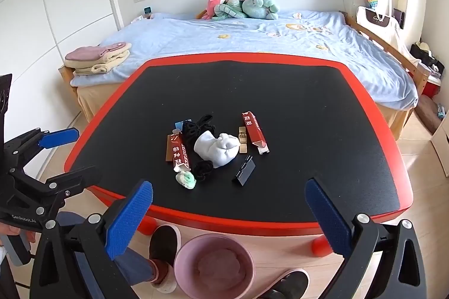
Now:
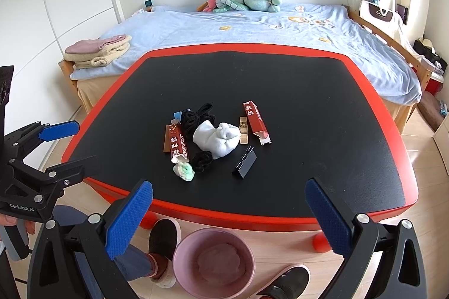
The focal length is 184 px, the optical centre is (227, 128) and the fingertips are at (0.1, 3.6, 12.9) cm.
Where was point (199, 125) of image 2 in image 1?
[200, 135]
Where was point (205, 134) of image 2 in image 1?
[206, 143]
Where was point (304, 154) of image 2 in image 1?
[301, 162]
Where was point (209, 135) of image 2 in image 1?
[210, 145]
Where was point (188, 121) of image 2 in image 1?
[189, 131]
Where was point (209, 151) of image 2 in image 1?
[210, 160]
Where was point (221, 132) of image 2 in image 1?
[221, 142]
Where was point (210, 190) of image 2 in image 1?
[210, 197]
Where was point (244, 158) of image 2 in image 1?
[243, 166]
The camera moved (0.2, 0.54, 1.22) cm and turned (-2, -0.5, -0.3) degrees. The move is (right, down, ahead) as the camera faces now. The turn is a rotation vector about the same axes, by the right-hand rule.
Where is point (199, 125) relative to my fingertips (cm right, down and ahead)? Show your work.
Same point in image 1: (200, 135)
Lens distortion: small
Without the rotation = (200, 135) rotated by (2, 0.5, 0.3) degrees = (202, 128)
Parallax in x = 202 − 199 = 3 px, too small to triangulate
Depth by eye ≈ 27.5 cm
Right of the camera = (x − centre x) × depth / focal length = (199 − 227) × 27.5 / 184 = -4.2 cm
Down from the camera = (y − centre y) × depth / focal length = (125 − 128) × 27.5 / 184 = -0.4 cm
Offset = (right, down, depth) − fingertips = (-4.2, -0.4, 27.5) − (0.1, 3.6, 12.9) = (-4.3, -4.0, 14.6) cm
Would the fingertips close on that exact spot? no
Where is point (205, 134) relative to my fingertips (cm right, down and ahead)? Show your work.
Same point in image 1: (206, 143)
Lens distortion: small
Without the rotation = (206, 143) rotated by (2, 0.5, 0.3) degrees = (208, 136)
Parallax in x = 208 − 205 = 3 px, too small to triangulate
Depth by eye ≈ 26.4 cm
Right of the camera = (x − centre x) × depth / focal length = (205 − 227) × 26.4 / 184 = -3.2 cm
Down from the camera = (y − centre y) × depth / focal length = (134 − 128) × 26.4 / 184 = 0.9 cm
Offset = (right, down, depth) − fingertips = (-3.2, 0.9, 26.4) − (0.1, 3.6, 12.9) = (-3.3, -2.7, 13.5) cm
Would the fingertips close on that exact spot? no
